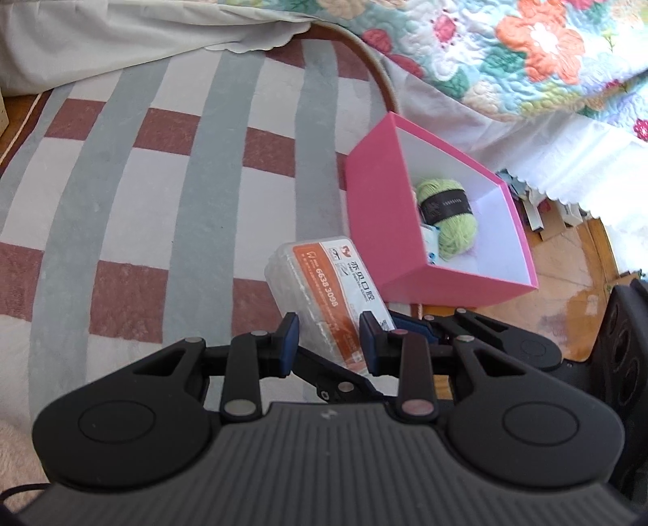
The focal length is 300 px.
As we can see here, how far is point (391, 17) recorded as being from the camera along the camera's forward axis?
28.7cm

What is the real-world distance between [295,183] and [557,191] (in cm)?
53.5

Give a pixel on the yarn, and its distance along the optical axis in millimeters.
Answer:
[450,219], 408 millimeters

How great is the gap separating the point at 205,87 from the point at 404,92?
288 millimetres

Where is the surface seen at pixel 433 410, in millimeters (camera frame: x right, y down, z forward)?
(24, 36, 58)

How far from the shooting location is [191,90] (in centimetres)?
33.9

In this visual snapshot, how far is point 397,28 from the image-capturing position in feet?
0.985

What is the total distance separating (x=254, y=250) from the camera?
0.308 m

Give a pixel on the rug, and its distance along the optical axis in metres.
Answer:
(162, 182), 0.282 metres

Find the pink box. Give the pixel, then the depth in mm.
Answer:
(385, 227), 313 mm

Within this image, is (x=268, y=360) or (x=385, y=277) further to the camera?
(x=385, y=277)

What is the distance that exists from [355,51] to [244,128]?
19.3 cm

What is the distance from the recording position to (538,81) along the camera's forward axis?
320mm

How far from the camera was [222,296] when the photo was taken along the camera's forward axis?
273 mm

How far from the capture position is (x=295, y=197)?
0.360 metres

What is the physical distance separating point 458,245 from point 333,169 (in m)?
0.210

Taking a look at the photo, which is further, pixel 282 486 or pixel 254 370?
pixel 254 370

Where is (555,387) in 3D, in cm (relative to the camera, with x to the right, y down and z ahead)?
(5.9, 3.6, 5.5)

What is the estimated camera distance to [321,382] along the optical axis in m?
0.127

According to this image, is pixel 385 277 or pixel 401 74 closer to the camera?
pixel 385 277
